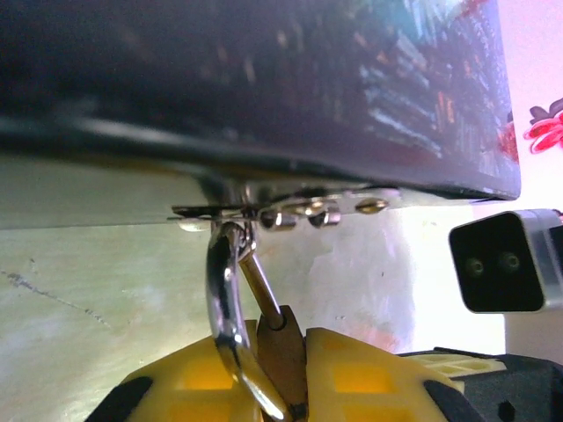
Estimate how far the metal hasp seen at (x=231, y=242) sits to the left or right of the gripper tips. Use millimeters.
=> left by 10mm
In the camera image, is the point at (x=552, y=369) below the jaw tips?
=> yes
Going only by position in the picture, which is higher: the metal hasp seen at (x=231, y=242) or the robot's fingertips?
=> the metal hasp seen at (x=231, y=242)
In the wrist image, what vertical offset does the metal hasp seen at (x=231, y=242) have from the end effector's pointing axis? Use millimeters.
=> up by 37mm
